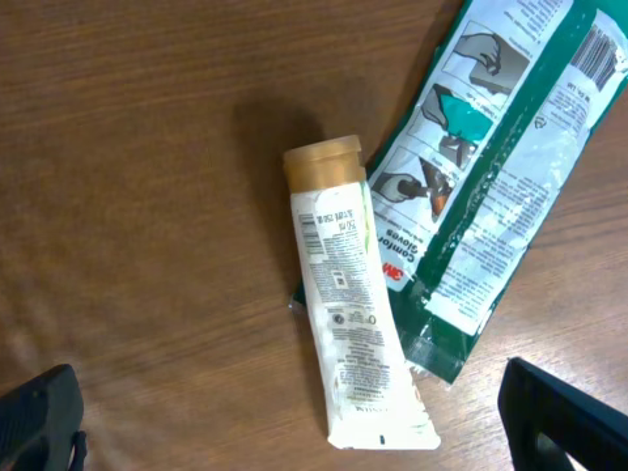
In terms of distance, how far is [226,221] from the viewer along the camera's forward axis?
28.1cm

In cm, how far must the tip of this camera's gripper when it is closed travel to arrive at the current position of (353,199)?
16.2

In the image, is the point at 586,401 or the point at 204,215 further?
the point at 204,215

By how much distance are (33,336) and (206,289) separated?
0.11 meters

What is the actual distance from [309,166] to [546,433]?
18.4cm

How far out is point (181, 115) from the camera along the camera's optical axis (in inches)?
10.55

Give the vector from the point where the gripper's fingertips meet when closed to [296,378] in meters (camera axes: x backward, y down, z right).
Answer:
(-0.206, 0.068, -0.007)

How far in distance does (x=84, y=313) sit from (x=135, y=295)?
34 mm

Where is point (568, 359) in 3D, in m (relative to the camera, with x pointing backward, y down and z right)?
(-0.347, 0.099, 0.203)

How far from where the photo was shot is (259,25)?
0.27 meters

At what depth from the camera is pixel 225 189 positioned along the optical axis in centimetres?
27.8

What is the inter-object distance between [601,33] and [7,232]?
418 mm

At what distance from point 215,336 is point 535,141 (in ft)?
0.86

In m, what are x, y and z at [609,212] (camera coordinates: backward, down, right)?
(-0.341, -0.018, 0.231)

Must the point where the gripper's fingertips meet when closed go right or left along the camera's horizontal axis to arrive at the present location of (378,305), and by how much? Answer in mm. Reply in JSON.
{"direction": "right", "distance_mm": 44}

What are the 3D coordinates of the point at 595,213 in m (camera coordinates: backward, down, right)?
(-0.339, -0.017, 0.219)

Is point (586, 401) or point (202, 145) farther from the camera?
point (202, 145)

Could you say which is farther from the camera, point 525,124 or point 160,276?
point 525,124

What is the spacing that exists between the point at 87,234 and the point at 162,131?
0.268 feet

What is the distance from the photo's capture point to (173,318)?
0.28 m

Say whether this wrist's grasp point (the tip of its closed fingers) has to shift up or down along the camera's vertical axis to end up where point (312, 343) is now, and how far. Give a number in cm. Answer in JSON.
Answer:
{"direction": "down", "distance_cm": 4.2}

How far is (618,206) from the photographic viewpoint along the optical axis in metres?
0.34

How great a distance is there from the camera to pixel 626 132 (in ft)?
1.11

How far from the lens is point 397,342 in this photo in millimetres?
266

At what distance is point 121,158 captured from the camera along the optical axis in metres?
0.26

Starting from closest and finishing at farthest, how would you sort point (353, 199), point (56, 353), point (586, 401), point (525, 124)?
point (586, 401) → point (353, 199) → point (56, 353) → point (525, 124)

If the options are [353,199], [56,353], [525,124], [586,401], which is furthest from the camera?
[525,124]
